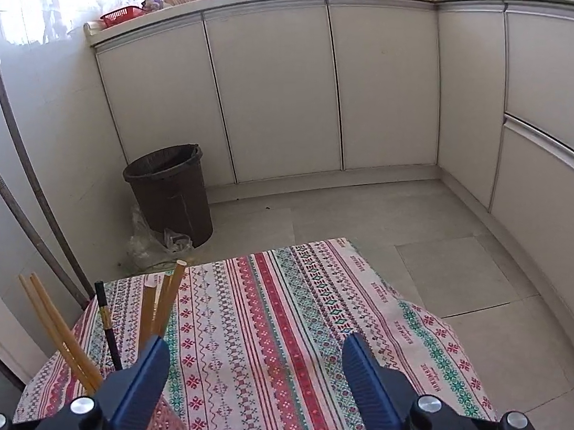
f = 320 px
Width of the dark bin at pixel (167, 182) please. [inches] About 8.4 inches.
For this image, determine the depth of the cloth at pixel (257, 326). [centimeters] 40.8 centimeters from the camera.
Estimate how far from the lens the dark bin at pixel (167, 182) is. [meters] 0.876 meters from the camera.
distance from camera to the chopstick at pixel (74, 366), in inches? The chopstick at pixel (74, 366) sits about 9.6 inches away.
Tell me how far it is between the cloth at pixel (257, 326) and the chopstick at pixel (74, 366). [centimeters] I'd say 23.2 centimeters.
